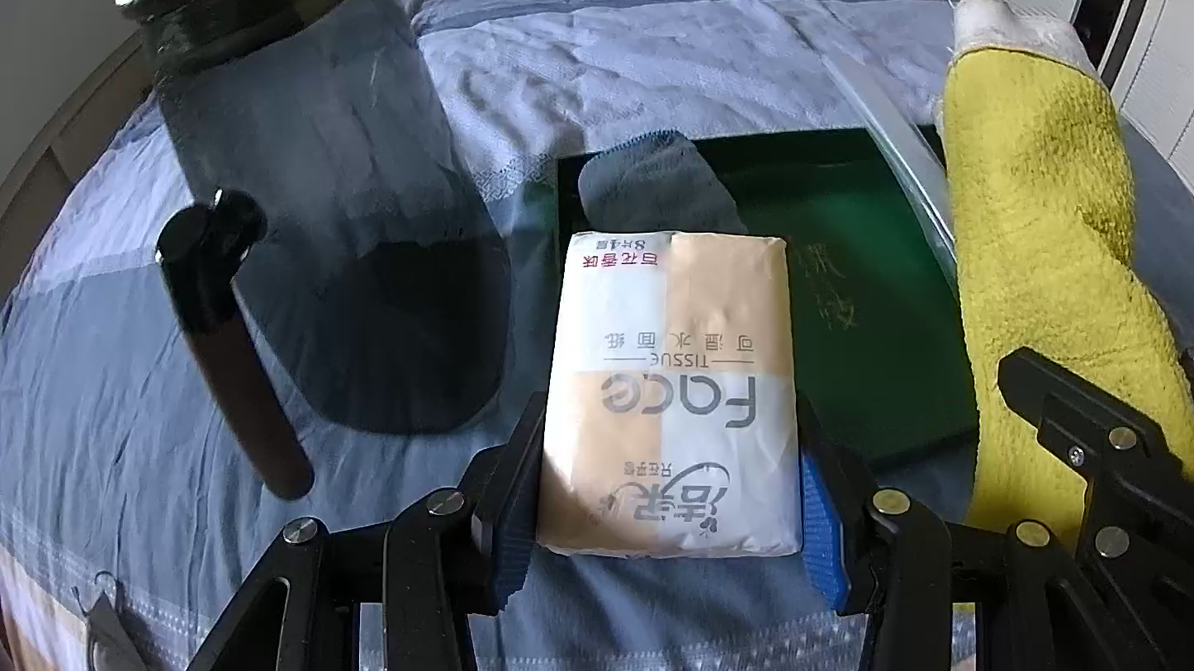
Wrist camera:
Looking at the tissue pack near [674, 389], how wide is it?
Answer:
1.9in
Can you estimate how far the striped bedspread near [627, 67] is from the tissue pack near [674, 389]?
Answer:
16.1in
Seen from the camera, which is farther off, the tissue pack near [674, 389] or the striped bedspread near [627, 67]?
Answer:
the striped bedspread
